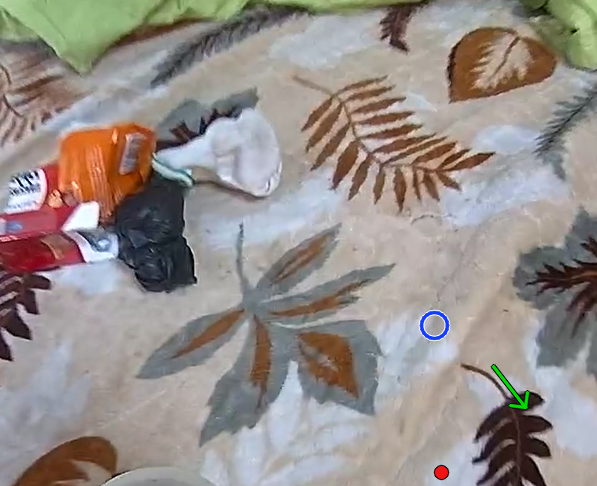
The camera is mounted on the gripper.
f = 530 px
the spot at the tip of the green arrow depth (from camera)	0.31 meters.
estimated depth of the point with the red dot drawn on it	0.29 meters.
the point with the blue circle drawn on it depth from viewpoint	0.34 meters.
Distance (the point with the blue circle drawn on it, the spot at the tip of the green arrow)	0.08 meters.
